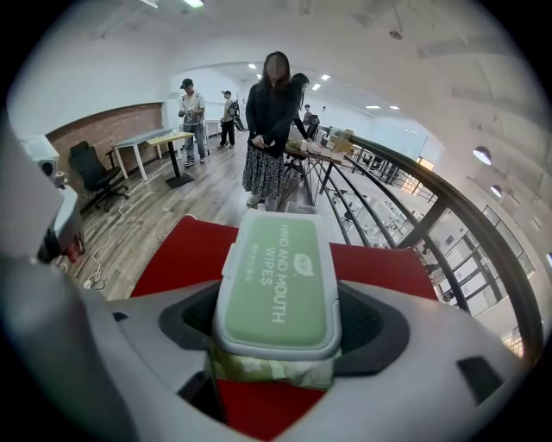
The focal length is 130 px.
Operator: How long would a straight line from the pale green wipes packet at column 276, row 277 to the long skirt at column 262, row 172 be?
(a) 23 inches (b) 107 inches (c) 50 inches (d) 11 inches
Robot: c
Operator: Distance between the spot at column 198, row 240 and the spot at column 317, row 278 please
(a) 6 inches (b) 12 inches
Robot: b
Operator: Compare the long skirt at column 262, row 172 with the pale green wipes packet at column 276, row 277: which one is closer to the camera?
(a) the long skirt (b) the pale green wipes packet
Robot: b
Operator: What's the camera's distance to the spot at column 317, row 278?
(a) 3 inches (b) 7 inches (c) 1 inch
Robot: a
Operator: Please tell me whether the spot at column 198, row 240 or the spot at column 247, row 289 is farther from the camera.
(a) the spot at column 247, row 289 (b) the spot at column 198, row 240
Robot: b
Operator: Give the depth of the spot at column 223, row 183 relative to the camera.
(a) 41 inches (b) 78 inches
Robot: b
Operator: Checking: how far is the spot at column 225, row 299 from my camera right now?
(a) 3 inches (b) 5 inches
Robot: a
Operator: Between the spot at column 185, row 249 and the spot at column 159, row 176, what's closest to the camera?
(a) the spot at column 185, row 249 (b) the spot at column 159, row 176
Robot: a
